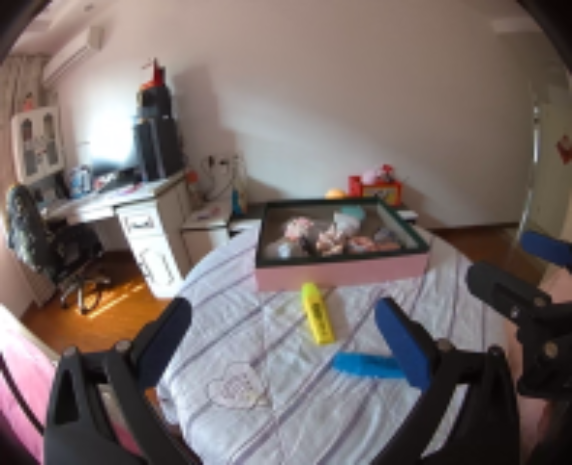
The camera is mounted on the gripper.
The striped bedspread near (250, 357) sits 22.8 centimetres from the camera.
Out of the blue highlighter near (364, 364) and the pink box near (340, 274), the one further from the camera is the pink box.
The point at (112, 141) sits 113.9 centimetres from the camera.
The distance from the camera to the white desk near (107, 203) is 95.4 centimetres.
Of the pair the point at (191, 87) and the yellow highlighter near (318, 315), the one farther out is the point at (191, 87).
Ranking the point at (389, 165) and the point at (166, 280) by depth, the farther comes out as the point at (389, 165).
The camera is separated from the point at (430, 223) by 167.6 centimetres.
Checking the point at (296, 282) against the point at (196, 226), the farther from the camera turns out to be the point at (196, 226).
